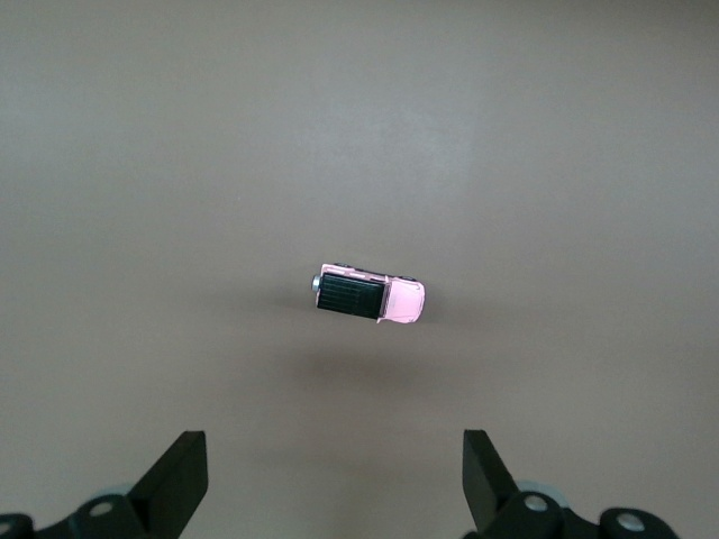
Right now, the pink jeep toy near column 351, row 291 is 309 millimetres from the gripper tips.
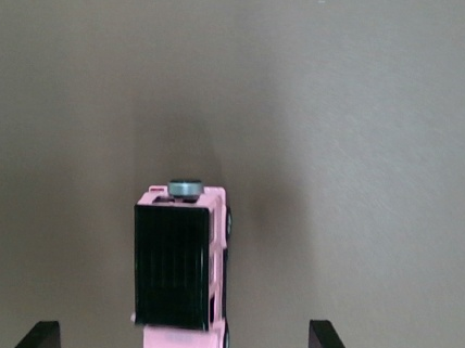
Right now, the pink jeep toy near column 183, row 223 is 58 millimetres from the gripper tips.
